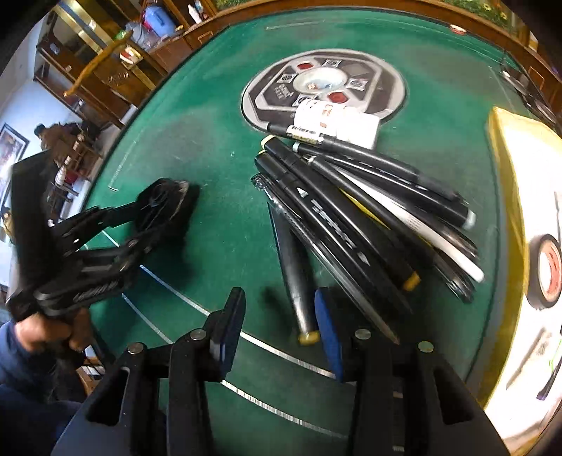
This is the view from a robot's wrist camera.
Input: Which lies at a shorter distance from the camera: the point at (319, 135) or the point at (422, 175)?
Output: the point at (422, 175)
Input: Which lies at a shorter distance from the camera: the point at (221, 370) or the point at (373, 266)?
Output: the point at (221, 370)
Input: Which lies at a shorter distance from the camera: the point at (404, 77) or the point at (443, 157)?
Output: the point at (443, 157)
